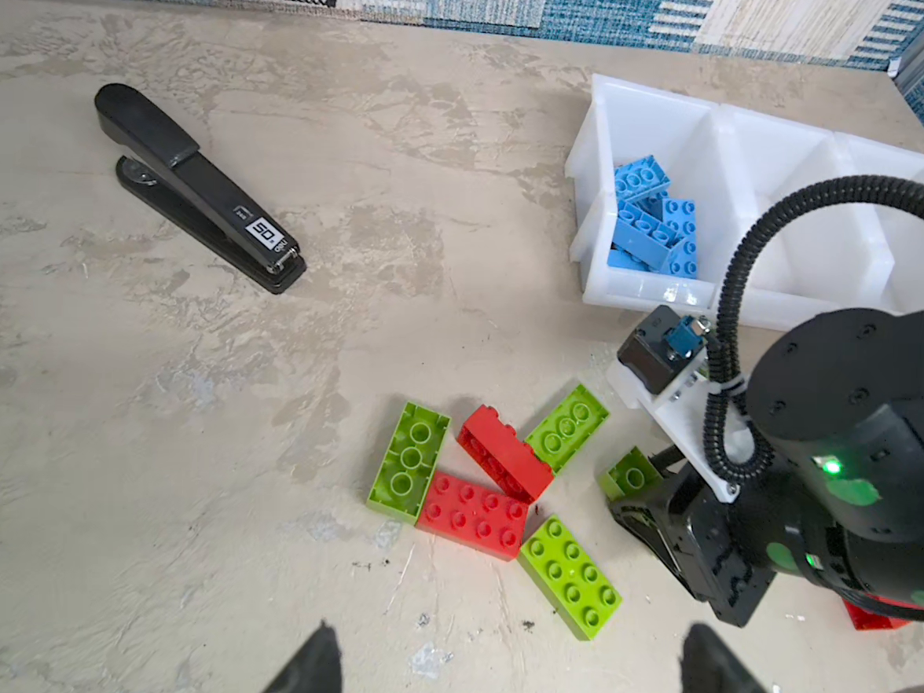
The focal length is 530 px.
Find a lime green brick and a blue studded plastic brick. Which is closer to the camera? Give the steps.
Lime green brick: pixel (584, 599), depth ≈ 31.8 cm
Blue studded plastic brick: pixel (643, 176), depth ≈ 46.4 cm
Comparison: 31.8 < 46.4
Closer: lime green brick
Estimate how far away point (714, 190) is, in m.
0.443
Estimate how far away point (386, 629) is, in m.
0.303
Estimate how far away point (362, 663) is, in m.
0.293
